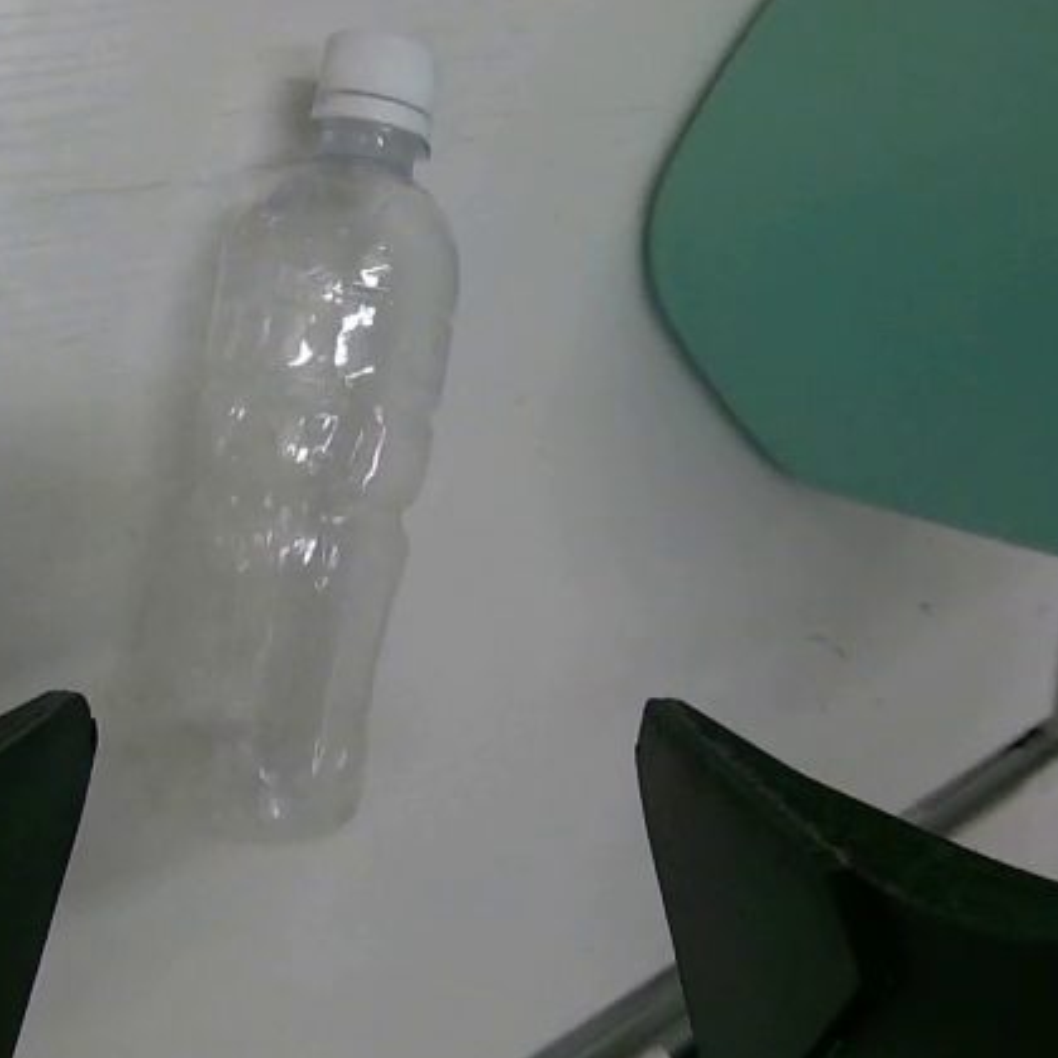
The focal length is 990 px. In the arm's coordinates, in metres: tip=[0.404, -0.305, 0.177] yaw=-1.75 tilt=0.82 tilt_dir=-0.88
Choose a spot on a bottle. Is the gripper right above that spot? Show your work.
Bottle: at (338, 275)
Spot straight below the gripper: (61, 533)
Error right in the image ≈ 0.066 m
Error up in the image ≈ 0.068 m
Image right, in the arm's axes = (cos(yaw), sin(yaw)) = (cos(-1.75), sin(-1.75)) = (-0.178, -0.984)
Image up, in the arm's axes = (-sin(yaw), cos(yaw)) = (0.984, -0.178)
Move = error right * image right + error up * image up = 0.066 * (-0.178, -0.984) + 0.068 * (0.984, -0.178) = (0.055, -0.077) m
New position = tip + move = (0.404, -0.305) + (0.055, -0.077) = (0.459, -0.382) m
Length of the move = sqrt(0.055^2 + (-0.077)^2) = 0.095 m
Lined up (within 0.02 m)? 0.095 >= 0.02, so no
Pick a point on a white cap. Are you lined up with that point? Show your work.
White cap: at (376, 79)
Spot straight below the gripper: (61, 533)
Error right in the image ≈ 0.075 m
Error up in the image ≈ 0.114 m
Image right, in the arm's axes = (cos(yaw), sin(yaw)) = (cos(-1.75), sin(-1.75)) = (-0.178, -0.984)
Image up, in the arm's axes = (-sin(yaw), cos(yaw)) = (0.984, -0.178)
Move = error right * image right + error up * image up = 0.075 * (-0.178, -0.984) + 0.114 * (0.984, -0.178) = (0.099, -0.094) m
New position = tip + move = (0.404, -0.305) + (0.099, -0.094) = (0.503, -0.399) m
Length of the move = sqrt(0.099^2 + (-0.094)^2) = 0.137 m
Lined up (within 0.02 m)? 0.137 >= 0.02, so no
